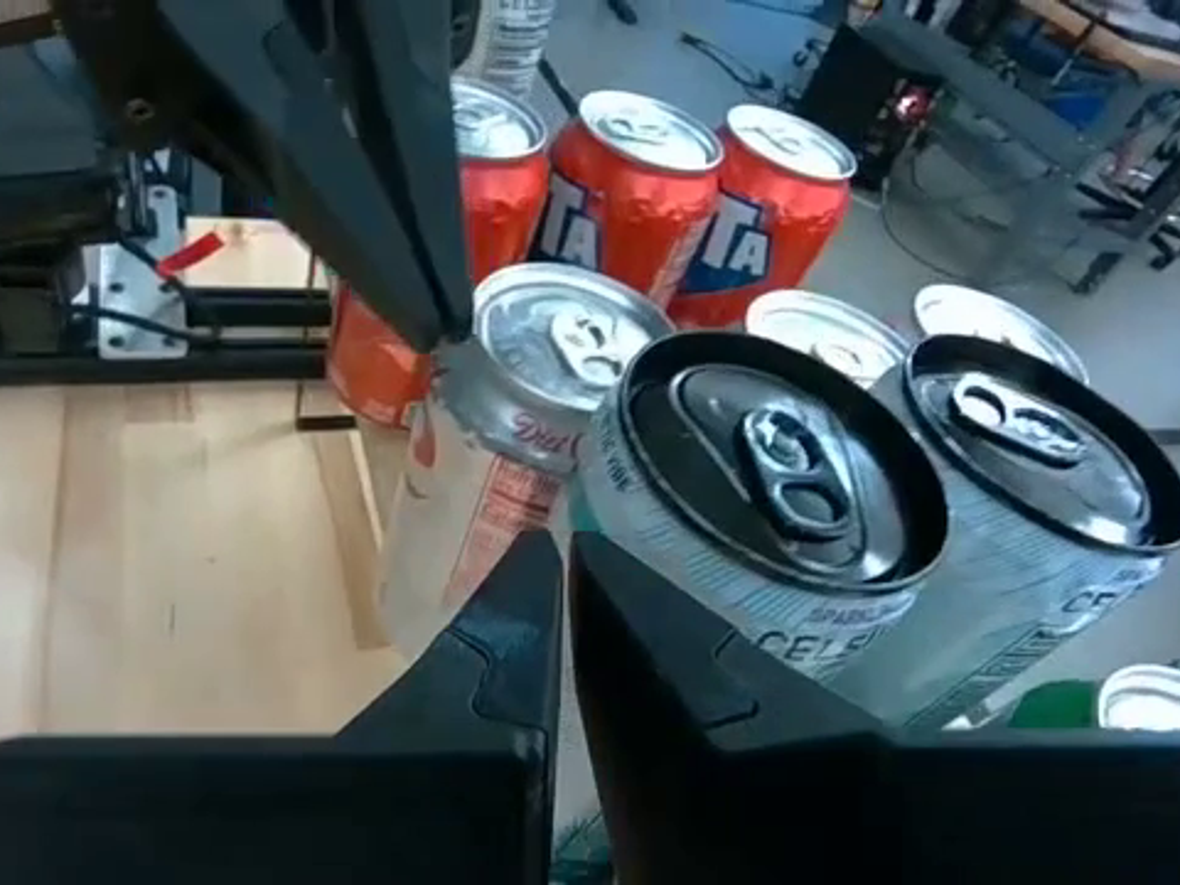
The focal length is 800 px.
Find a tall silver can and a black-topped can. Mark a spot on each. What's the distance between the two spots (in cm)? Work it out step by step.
Tall silver can: at (1075, 515), depth ≈ 12.9 cm
Black-topped can: at (758, 480), depth ≈ 11.4 cm
Gap in the image plane ≈ 5.7 cm
Depth gap = 12.9 − 11.4 = 1.5 cm
Total distance = √(gap in the image plane² + depth gap²) = √(5.7² + 1.5²) = 5.9 cm
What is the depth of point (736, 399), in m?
0.129
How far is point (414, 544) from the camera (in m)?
0.217
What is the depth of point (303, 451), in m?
0.490
